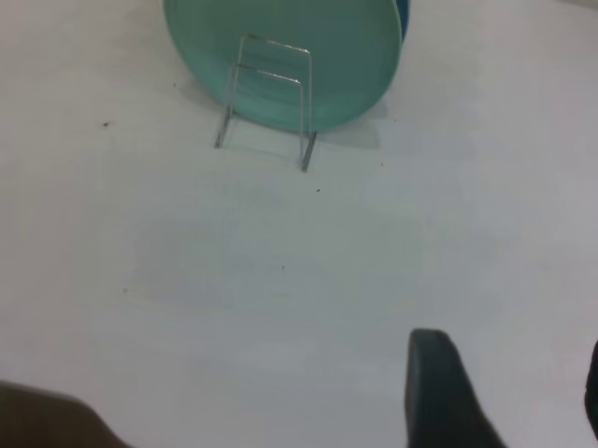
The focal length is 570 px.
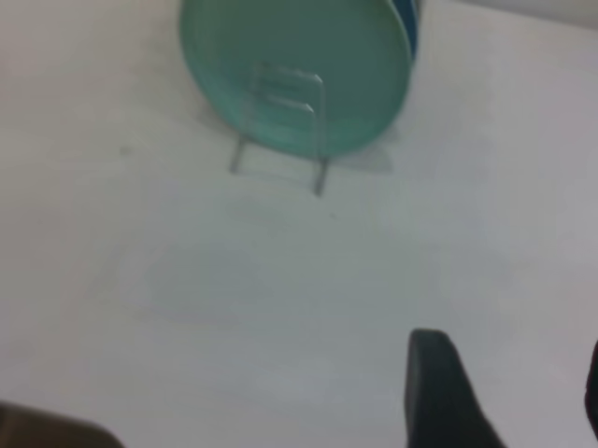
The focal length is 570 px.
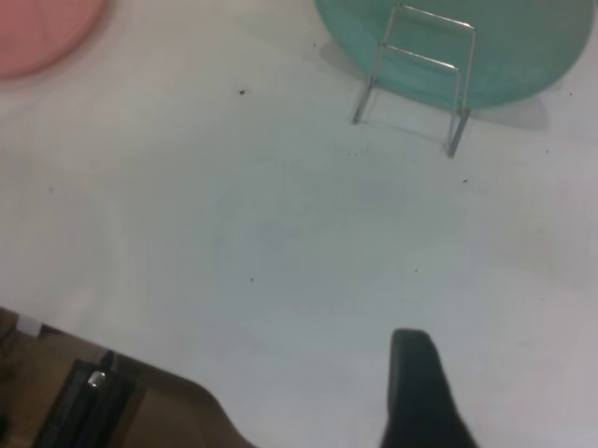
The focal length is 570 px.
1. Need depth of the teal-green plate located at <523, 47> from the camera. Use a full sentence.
Along the camera's viewing axis, the teal-green plate located at <523, 47> is 419 mm out.
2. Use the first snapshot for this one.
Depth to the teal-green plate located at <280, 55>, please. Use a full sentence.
The estimated depth of the teal-green plate located at <280, 55> from the camera is 513 mm.
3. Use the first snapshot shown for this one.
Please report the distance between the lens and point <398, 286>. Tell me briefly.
The z-distance from the camera to point <398, 286> is 474 mm.
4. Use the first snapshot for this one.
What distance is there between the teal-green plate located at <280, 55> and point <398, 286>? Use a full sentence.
The distance from the teal-green plate located at <280, 55> to point <398, 286> is 230 mm.
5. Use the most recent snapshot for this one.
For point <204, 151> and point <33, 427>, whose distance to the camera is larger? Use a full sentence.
Ranking point <204, 151> and point <33, 427> by depth, the farther comes out as point <33, 427>.
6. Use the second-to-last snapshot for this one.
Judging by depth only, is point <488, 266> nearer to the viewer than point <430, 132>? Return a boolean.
True
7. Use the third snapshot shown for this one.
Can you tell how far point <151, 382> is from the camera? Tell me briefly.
Along the camera's viewing axis, point <151, 382> is 1337 mm out.
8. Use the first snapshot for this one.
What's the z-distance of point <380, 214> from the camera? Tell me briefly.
The depth at point <380, 214> is 510 mm.
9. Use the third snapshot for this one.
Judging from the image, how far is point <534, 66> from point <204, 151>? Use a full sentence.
The direct distance between point <534, 66> and point <204, 151> works out to 268 mm.
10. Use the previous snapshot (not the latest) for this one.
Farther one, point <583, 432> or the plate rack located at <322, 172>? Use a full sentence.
Of point <583, 432> and the plate rack located at <322, 172>, the more remote from the camera is the plate rack located at <322, 172>.
